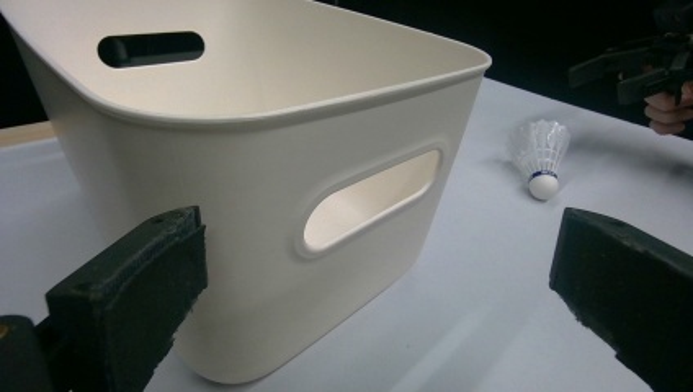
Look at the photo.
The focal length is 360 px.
[request] The shuttlecock would end up on which side, right or left, if the picture were turned through 180°?
[reply] left
[request] Where, right or left, would the shuttlecock be in a left-right mirrored copy of the picture?
[reply] left
